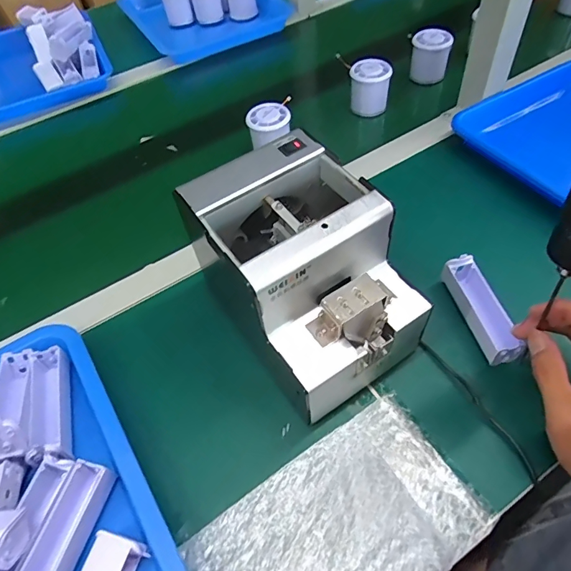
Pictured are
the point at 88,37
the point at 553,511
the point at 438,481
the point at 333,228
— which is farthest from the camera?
the point at 88,37

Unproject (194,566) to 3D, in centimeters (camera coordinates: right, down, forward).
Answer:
(-6.6, 20.5, 31.4)

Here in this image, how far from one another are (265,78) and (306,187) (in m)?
0.73

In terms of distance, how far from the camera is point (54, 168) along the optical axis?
0.99 metres

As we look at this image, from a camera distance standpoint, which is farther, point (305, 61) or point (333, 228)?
point (305, 61)

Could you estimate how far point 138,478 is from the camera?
32.7 cm

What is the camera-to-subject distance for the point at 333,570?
307 mm

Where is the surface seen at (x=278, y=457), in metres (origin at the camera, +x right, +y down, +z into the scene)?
(-0.006, 0.142, 0.358)

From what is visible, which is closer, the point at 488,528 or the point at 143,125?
the point at 488,528

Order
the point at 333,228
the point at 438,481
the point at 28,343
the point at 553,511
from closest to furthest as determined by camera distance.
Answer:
1. the point at 333,228
2. the point at 438,481
3. the point at 28,343
4. the point at 553,511

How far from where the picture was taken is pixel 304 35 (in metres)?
0.91

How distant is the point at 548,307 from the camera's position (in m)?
0.33

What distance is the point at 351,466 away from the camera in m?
0.35

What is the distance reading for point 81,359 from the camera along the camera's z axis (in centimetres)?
39.4

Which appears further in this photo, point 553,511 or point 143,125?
point 143,125

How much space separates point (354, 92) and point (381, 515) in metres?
0.55

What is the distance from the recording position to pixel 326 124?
103.6 centimetres

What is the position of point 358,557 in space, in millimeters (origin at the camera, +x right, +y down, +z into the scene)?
(52, 195, 310)

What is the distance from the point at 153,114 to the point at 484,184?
76.4cm

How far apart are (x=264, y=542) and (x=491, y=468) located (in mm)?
184

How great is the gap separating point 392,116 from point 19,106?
0.63 metres

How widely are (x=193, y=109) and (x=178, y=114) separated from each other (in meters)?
0.04

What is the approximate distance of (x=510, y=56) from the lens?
581 mm
